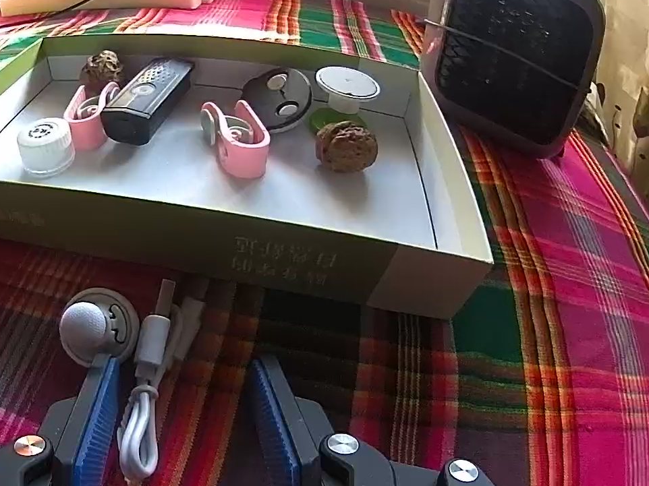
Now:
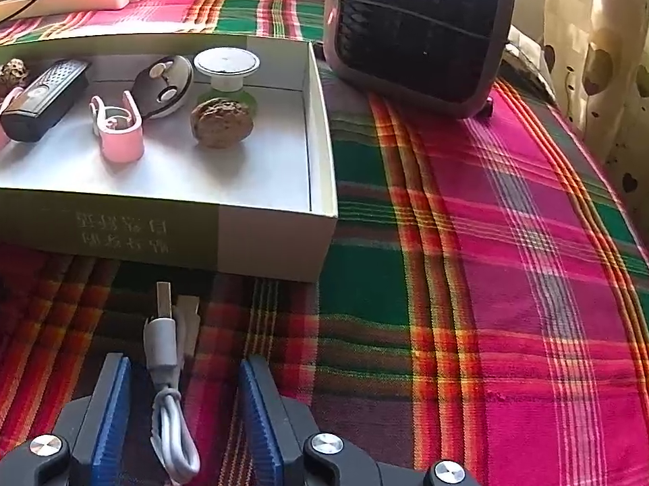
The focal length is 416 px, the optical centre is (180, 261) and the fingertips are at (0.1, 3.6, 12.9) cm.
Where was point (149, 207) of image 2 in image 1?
[315, 237]
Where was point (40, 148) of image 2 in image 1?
[145, 153]
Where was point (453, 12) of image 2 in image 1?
[546, 56]
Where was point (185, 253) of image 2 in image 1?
[338, 285]
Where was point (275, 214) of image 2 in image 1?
[438, 255]
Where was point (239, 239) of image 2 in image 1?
[399, 277]
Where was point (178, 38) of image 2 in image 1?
[280, 50]
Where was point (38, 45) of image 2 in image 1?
[127, 39]
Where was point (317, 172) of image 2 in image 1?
[447, 209]
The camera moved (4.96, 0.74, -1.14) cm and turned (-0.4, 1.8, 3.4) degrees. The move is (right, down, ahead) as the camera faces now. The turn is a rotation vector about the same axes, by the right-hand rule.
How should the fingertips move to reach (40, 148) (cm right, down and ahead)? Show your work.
Same point in image 1: (145, 153)
Lens distortion: too large to triangulate
Depth ≈ 21.2 cm
Right of the camera ≈ -7.7 cm
Down from the camera ≈ -6.2 cm
Offset = (right, down, depth) - fingertips = (-7.7, -6.2, 21.2) - (0.1, 3.6, 12.9) = (-7.8, -9.8, 8.3) cm
If I closed now, would that point be between the fingertips? no
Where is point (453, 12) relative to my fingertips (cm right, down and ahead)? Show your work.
Same point in image 1: (546, 56)
Lens distortion: too large to triangulate
Depth ≈ 16.3 cm
Right of the camera ≈ 15.2 cm
Down from the camera ≈ -13.9 cm
Offset = (right, down, depth) - fingertips = (15.2, -13.9, 16.3) - (0.1, 3.6, 12.9) = (15.1, -17.5, 3.4) cm
If I closed now, would that point be between the fingertips? no
